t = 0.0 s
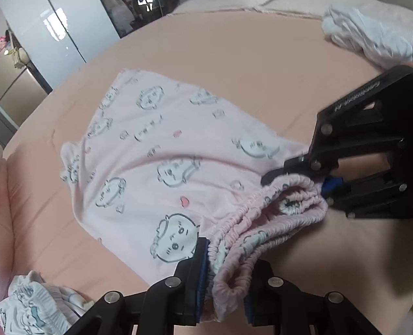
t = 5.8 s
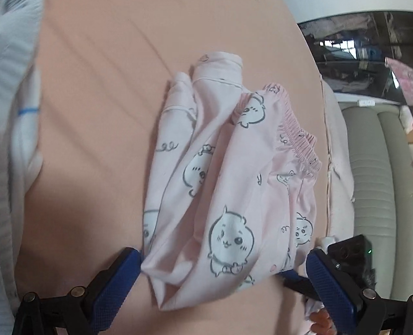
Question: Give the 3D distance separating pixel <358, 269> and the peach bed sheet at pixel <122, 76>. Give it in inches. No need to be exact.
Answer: approx. 13 inches

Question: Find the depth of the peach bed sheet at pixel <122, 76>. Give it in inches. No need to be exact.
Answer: approx. 5 inches

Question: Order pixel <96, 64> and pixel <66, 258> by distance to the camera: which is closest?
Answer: pixel <66, 258>

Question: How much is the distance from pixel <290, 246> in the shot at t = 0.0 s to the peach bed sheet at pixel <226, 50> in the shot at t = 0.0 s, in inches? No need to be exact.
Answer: approx. 13 inches

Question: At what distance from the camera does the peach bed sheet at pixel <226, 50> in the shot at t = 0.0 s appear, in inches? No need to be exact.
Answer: approx. 13 inches

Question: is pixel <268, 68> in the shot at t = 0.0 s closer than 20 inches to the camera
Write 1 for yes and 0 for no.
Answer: 1

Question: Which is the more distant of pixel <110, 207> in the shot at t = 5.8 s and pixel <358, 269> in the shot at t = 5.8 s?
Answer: pixel <358, 269> in the shot at t = 5.8 s

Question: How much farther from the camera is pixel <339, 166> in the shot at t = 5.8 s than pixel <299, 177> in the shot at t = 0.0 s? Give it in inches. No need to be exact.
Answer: 23 inches

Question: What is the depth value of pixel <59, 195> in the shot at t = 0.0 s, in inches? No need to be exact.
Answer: approx. 10 inches

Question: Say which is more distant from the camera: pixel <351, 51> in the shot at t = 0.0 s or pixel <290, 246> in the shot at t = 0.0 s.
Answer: pixel <351, 51> in the shot at t = 0.0 s

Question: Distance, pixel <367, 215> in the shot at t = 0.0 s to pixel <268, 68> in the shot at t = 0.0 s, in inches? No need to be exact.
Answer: approx. 9 inches

